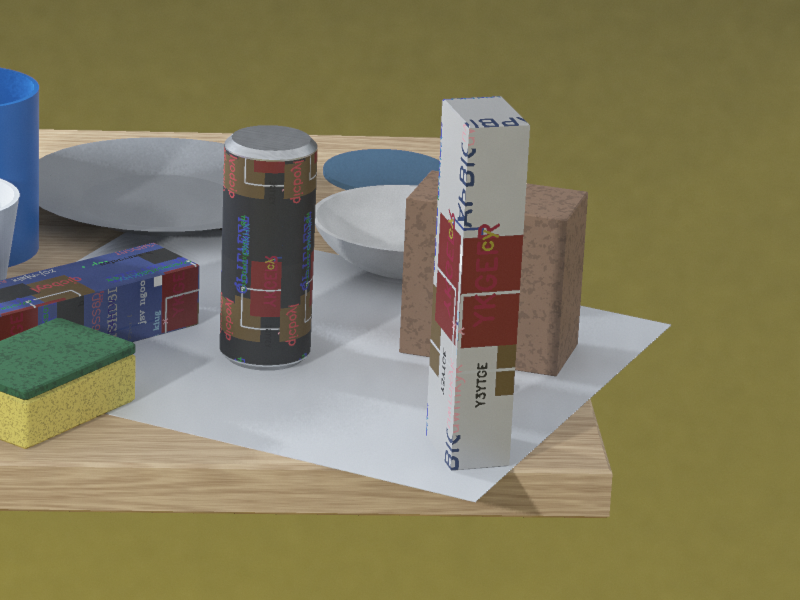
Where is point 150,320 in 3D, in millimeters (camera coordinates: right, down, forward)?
(-147, 12, 1861)

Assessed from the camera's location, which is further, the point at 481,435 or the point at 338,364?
the point at 338,364

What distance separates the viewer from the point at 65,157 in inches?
83.20

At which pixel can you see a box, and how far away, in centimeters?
[477,281], 167.0 centimeters

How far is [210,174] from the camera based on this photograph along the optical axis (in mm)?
2119

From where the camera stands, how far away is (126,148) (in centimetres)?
213.9

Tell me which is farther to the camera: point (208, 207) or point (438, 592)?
point (438, 592)

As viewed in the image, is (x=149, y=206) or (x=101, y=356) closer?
(x=101, y=356)

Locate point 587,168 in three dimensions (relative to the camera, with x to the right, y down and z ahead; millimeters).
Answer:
(247, -174, 4178)

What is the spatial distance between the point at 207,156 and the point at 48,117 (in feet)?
7.140

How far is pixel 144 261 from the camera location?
1873mm

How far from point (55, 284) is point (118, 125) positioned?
2445 millimetres

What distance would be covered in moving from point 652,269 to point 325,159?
169.9 cm

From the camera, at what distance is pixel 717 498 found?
3.234m

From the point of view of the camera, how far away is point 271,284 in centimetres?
180.3

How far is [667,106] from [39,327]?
107.79 inches

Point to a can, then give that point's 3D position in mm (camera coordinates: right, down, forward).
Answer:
[268,247], at (-75, -30, 1794)

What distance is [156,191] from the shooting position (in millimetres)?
2090

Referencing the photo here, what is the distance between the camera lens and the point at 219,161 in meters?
2.129
